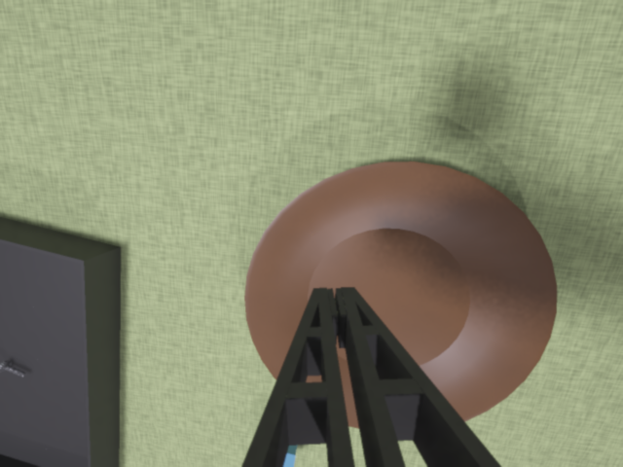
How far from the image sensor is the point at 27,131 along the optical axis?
19.4 centimetres

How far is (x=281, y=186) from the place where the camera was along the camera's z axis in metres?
0.182

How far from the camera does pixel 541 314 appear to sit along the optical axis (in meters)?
0.164

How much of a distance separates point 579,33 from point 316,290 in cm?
19.4

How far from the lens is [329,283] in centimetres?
19.1

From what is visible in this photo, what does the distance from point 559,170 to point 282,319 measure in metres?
0.199

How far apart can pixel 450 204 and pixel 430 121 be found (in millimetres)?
52

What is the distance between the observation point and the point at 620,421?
194mm

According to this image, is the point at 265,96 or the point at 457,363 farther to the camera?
the point at 457,363

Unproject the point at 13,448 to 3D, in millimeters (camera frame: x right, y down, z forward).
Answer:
(-318, 229, 285)

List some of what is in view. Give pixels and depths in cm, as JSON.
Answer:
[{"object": "plate", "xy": [414, 274], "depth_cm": 18.2}, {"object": "tray", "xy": [56, 348], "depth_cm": 24.1}, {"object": "bolt", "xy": [11, 369], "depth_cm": 24.7}]

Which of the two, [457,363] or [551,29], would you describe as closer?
[551,29]

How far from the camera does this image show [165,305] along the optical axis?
0.716ft

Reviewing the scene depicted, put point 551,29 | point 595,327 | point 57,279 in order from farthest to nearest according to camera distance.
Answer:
point 57,279 → point 595,327 → point 551,29

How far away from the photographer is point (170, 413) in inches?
9.75

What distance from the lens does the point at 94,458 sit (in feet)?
0.775

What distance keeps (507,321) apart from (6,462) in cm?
50.2

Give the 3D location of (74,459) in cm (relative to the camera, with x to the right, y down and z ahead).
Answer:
(-24.6, 23.5, 27.7)
